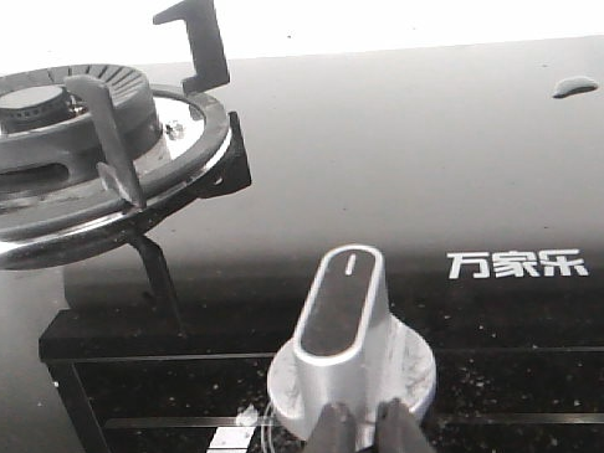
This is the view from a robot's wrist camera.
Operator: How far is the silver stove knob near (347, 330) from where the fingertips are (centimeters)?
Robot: 2.9 cm
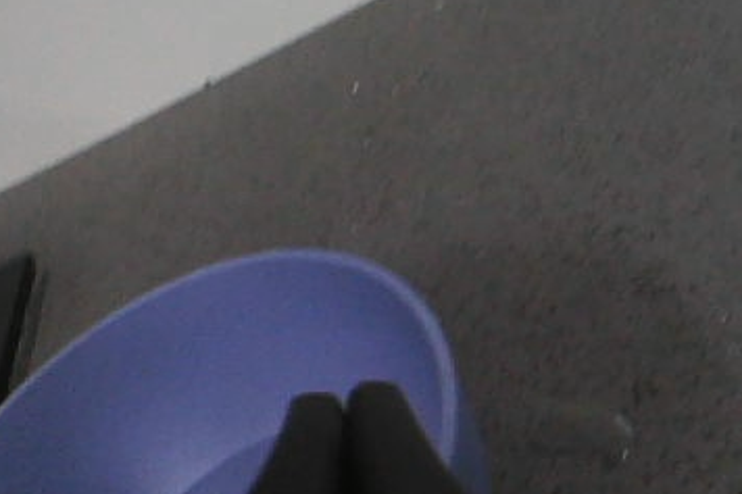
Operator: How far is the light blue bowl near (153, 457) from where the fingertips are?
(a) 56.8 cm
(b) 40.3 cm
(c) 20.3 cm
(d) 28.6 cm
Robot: c
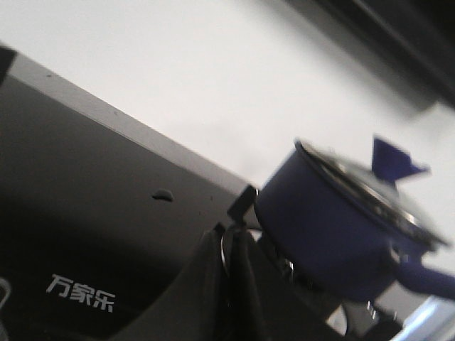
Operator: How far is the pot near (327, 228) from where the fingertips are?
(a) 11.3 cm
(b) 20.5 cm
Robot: b
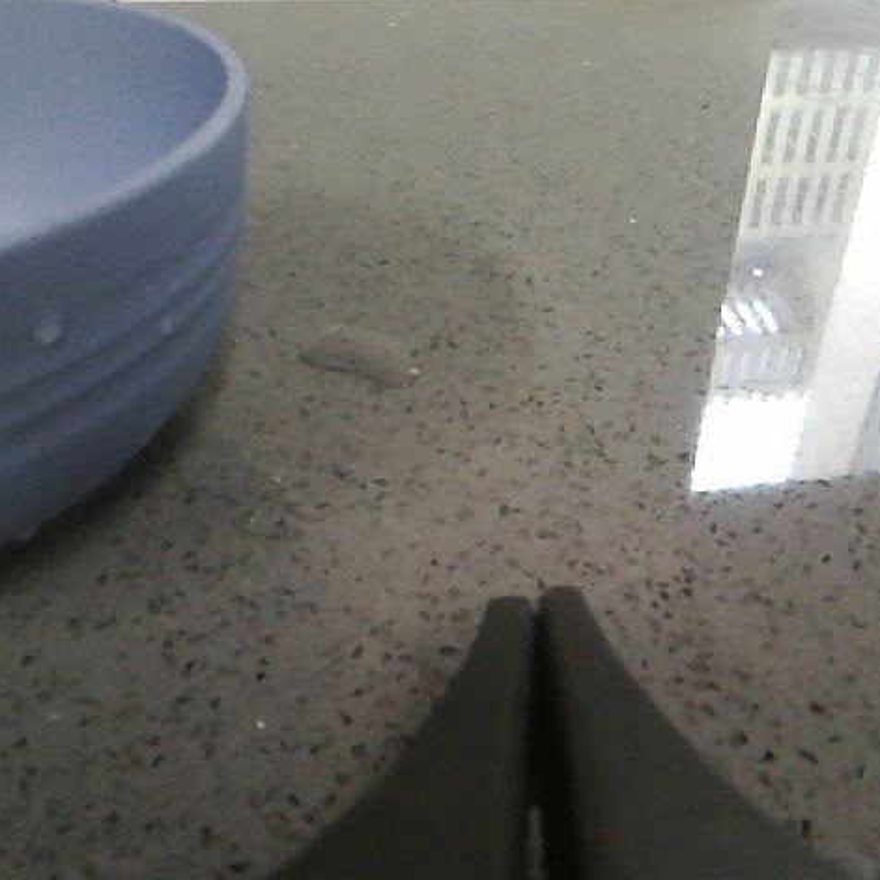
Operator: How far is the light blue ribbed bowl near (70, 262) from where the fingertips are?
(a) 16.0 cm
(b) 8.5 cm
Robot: b
